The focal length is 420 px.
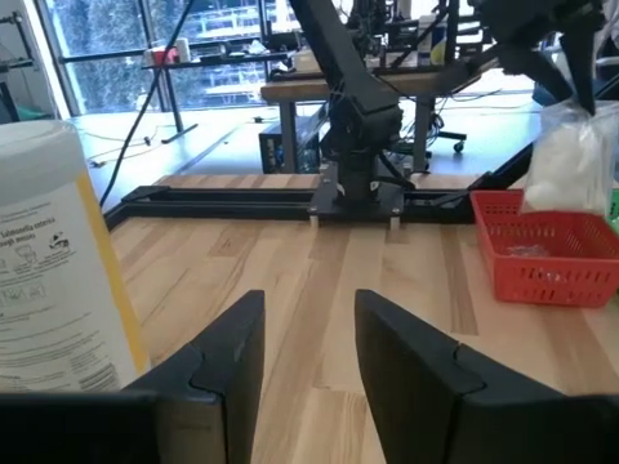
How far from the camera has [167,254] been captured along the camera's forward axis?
0.536 meters

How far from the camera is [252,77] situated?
4.358 m

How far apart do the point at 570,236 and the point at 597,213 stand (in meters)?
0.134

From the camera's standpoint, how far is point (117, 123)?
4.827 metres

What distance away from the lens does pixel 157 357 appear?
14.39 inches

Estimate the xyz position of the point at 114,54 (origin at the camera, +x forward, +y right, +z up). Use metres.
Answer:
(4.621, -2.244, 2.037)

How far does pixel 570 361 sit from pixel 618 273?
0.089 meters

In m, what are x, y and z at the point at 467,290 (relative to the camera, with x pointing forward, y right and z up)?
(0.430, 0.157, -0.059)

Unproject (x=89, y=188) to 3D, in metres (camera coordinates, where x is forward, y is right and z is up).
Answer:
(0.262, -0.144, 0.028)

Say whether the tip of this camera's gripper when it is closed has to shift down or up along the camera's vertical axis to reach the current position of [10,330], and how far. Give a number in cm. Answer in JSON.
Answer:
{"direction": "down", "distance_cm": 4.1}

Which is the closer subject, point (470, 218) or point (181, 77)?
point (470, 218)

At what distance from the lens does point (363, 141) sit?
20.55 inches

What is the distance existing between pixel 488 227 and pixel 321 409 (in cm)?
31.4

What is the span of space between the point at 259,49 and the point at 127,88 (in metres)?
1.967

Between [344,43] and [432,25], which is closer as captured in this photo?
[344,43]

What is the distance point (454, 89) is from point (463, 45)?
7.361 feet

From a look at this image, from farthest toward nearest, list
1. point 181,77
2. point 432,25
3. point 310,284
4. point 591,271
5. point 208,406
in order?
point 181,77
point 432,25
point 310,284
point 591,271
point 208,406

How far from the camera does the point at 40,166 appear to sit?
0.224 meters

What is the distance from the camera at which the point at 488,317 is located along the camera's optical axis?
392 mm

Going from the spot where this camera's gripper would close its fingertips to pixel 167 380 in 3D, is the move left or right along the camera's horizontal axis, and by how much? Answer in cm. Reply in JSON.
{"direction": "left", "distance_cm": 2.2}

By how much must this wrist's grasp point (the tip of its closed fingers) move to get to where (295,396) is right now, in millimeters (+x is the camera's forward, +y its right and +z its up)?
(211, -12, -107)

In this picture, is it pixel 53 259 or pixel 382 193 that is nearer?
pixel 53 259

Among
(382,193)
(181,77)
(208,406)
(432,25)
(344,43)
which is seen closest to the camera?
(208,406)

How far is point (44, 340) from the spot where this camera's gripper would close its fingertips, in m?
0.227

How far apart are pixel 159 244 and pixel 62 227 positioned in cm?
33.1

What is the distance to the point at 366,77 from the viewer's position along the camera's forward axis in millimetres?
527

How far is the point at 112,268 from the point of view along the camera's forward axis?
28.6 centimetres
